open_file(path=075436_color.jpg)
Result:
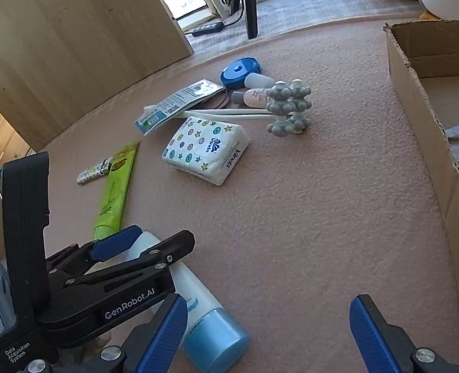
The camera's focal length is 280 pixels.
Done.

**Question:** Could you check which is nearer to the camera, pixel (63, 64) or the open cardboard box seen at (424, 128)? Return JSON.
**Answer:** {"result": "open cardboard box seen at (424, 128)"}

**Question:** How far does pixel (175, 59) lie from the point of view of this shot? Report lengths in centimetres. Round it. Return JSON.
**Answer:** {"result_cm": 45}

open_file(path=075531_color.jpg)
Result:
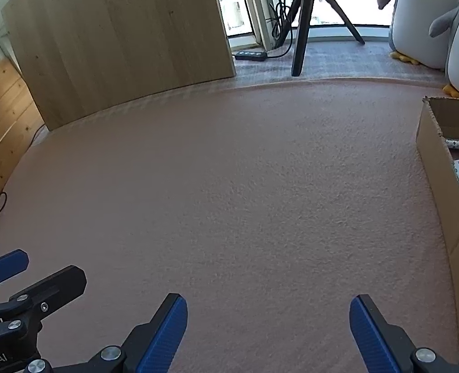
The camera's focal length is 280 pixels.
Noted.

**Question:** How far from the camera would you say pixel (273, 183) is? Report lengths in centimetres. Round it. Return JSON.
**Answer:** {"result_cm": 30}

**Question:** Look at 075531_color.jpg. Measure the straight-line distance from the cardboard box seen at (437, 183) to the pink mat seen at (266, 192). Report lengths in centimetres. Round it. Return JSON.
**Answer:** {"result_cm": 18}

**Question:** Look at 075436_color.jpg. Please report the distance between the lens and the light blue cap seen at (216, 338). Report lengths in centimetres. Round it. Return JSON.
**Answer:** {"result_cm": 16}

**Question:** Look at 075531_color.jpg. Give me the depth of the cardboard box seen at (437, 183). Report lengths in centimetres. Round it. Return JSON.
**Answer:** {"result_cm": 21}

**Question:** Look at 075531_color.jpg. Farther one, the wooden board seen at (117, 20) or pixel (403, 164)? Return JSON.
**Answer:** {"result": "wooden board seen at (117, 20)"}

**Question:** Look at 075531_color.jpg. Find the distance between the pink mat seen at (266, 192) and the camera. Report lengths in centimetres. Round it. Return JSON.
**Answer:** {"result_cm": 29}

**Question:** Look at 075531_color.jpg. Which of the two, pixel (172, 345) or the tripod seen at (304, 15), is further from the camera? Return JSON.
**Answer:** {"result": "tripod seen at (304, 15)"}

